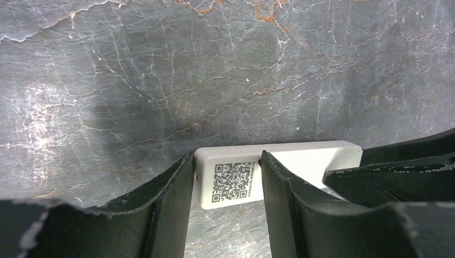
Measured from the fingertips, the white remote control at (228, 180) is 1.3 cm away.
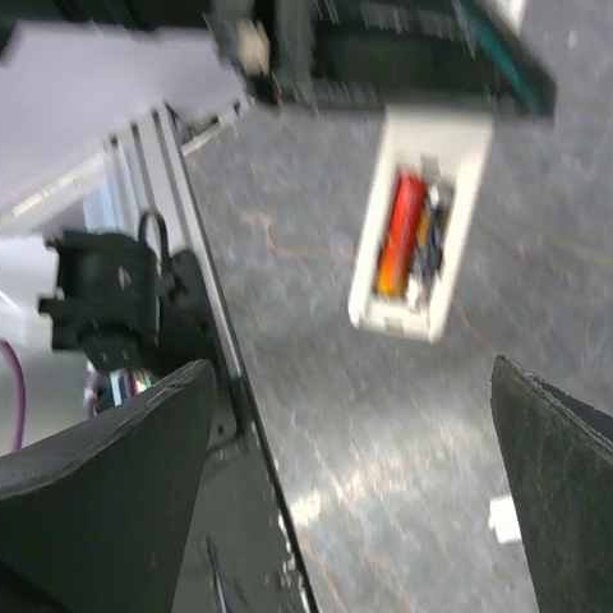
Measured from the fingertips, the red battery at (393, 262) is 5.6 cm away.
